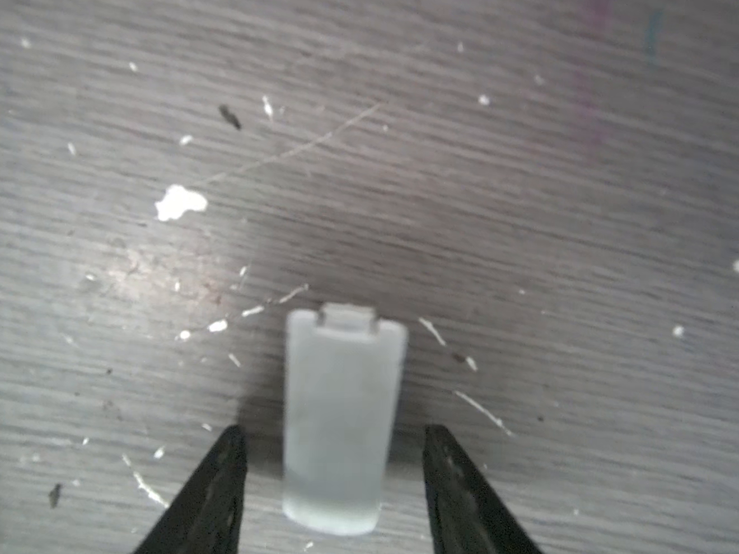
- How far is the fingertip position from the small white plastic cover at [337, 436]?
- ~2 mm
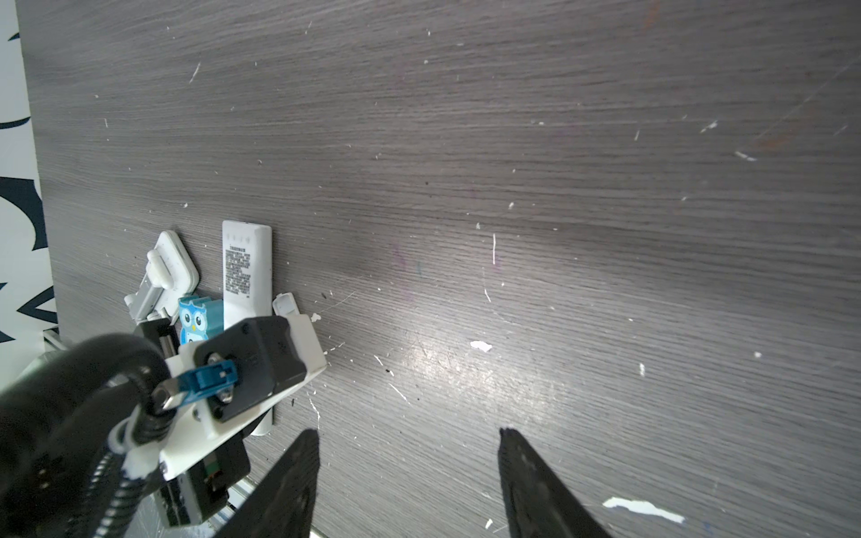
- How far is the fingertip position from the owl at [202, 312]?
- ~279 mm
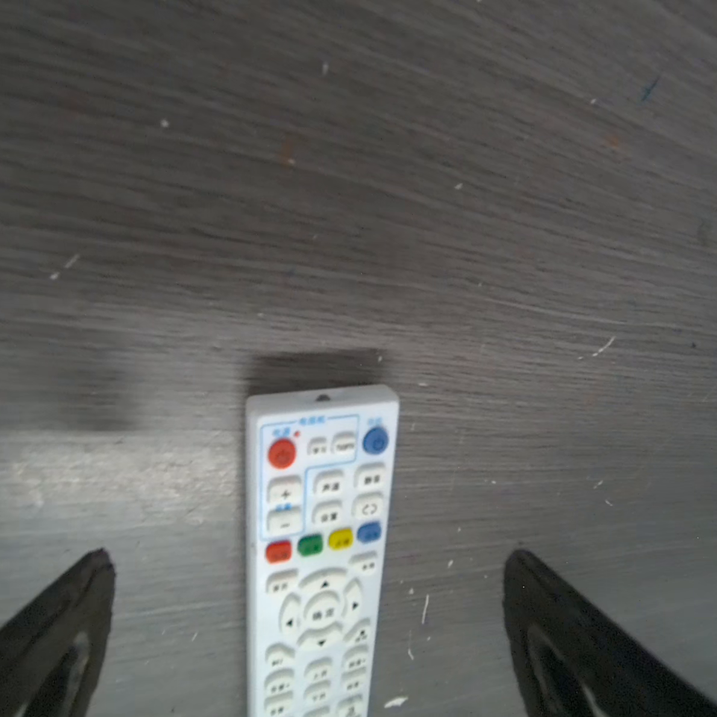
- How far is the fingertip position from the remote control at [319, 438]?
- ~40 mm
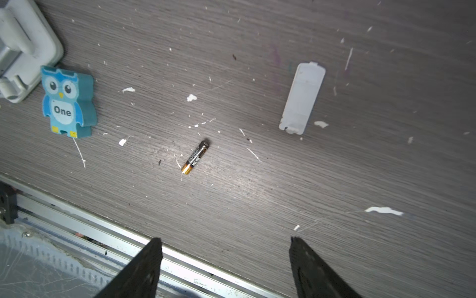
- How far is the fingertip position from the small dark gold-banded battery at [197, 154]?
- ~109 mm
